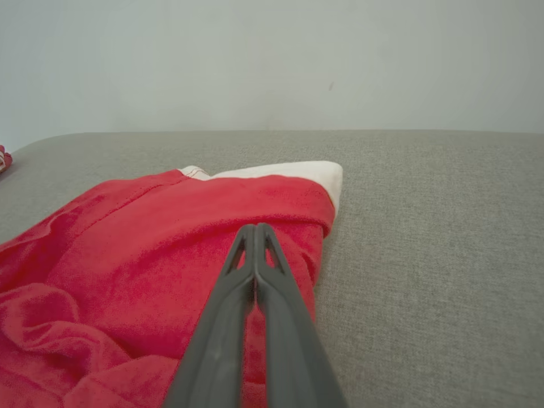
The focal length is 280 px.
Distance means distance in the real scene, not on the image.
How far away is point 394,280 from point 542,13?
0.397 m

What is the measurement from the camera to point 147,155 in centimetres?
34.2

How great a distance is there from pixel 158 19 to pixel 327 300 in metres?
0.543

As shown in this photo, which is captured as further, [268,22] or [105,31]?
[105,31]

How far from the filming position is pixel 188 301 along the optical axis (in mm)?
125

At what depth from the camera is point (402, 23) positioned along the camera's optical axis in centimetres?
37.8

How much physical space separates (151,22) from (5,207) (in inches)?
14.97

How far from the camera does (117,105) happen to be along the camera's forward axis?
0.628m

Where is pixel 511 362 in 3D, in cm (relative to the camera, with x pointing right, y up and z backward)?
(10.8, -7.1, -11.7)

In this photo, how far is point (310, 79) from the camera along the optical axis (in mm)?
459

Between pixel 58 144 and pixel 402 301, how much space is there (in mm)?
554

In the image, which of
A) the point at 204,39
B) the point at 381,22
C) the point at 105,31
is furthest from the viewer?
the point at 105,31

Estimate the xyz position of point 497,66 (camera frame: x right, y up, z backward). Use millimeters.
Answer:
(292, 179, -368)

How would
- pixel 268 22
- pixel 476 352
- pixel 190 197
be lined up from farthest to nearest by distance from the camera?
pixel 268 22 → pixel 190 197 → pixel 476 352

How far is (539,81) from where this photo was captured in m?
0.360

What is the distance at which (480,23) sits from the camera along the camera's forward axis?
35.1 centimetres

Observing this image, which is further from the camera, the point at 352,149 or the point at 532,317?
the point at 352,149

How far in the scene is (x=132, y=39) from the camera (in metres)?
0.522

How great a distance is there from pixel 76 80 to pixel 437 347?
79.6 cm

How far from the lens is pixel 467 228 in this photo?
7.08 inches

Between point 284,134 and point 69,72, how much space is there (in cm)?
57.8

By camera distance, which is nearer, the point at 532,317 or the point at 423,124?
the point at 532,317

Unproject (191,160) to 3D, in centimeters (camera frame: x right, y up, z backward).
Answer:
(-8.9, 4.8, -31.1)
